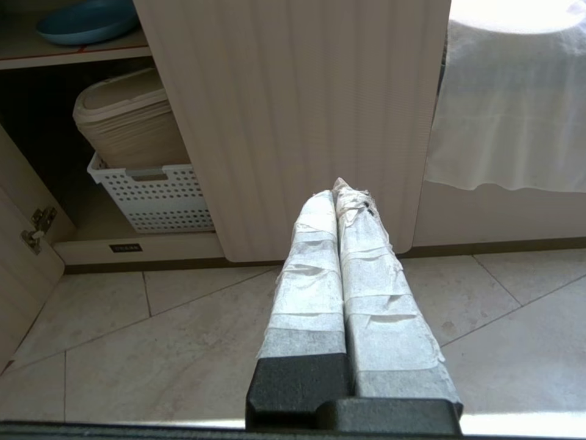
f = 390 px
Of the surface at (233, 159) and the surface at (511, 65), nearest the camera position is the surface at (511, 65).
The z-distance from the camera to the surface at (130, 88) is 30.2 inches.
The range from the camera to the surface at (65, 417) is 29.2 inches.
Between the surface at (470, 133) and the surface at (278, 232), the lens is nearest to the surface at (470, 133).
